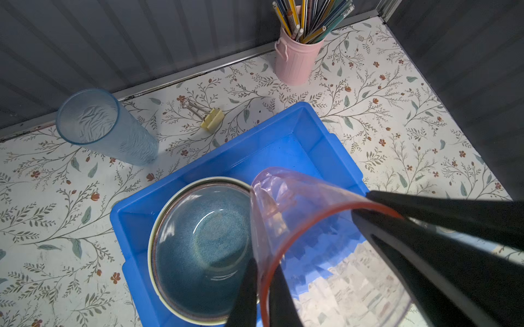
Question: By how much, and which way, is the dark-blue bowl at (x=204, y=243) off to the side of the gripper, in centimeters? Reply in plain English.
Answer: 8.2 cm left to line up with the dark-blue bowl at (x=204, y=243).

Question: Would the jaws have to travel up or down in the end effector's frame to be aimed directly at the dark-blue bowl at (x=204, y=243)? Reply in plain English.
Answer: For pointing at the dark-blue bowl at (x=204, y=243), the required vertical shift in the tool frame is down.

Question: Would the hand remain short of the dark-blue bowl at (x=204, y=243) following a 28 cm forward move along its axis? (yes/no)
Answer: No.

